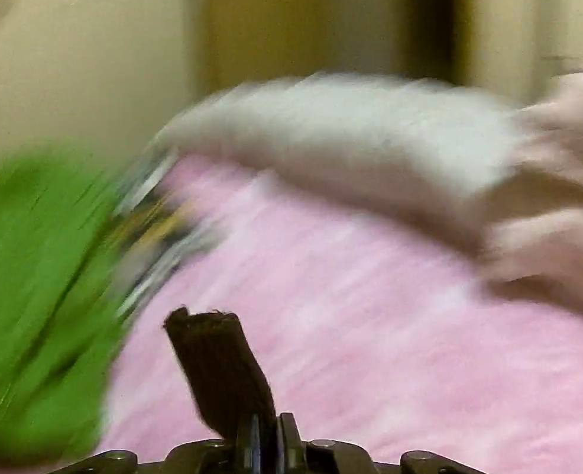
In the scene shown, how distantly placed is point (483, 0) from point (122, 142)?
1.586 meters

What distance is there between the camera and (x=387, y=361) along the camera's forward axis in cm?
37.4

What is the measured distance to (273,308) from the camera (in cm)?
43.2

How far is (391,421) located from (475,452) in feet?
0.236

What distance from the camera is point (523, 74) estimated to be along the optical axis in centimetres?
160.0

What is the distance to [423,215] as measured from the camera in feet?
1.919

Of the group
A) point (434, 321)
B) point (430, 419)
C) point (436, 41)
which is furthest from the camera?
point (436, 41)

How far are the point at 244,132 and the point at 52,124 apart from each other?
2.946 ft

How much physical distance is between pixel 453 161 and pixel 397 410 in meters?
0.341

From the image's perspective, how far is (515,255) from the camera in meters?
0.452

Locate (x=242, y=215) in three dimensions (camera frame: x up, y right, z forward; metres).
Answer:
(0.030, -0.067, 0.603)

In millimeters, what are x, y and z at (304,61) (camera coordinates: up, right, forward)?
(872, 78, 2072)

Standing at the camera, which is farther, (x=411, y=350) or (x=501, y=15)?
(x=501, y=15)

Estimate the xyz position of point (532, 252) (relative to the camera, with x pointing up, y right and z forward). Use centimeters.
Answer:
(-0.7, 26.9, 44.3)

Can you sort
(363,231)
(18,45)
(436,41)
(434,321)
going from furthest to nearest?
(436,41)
(18,45)
(363,231)
(434,321)

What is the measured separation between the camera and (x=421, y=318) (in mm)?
430

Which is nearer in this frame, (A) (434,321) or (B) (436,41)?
(A) (434,321)

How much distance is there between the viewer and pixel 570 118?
0.411 metres

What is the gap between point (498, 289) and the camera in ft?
1.554

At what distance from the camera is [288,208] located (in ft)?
2.101

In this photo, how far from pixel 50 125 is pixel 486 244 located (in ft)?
4.286

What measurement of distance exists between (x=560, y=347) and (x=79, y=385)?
45.4cm

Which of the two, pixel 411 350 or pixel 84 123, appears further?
pixel 84 123
